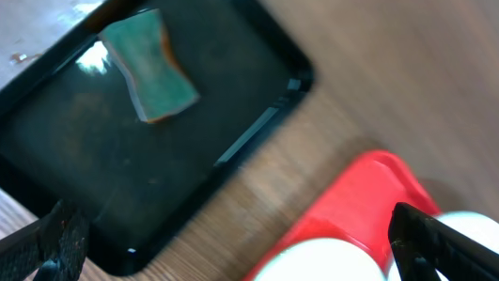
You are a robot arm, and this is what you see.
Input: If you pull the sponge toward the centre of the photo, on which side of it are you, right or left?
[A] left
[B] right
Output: B
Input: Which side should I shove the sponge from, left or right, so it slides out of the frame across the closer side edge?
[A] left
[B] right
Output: B
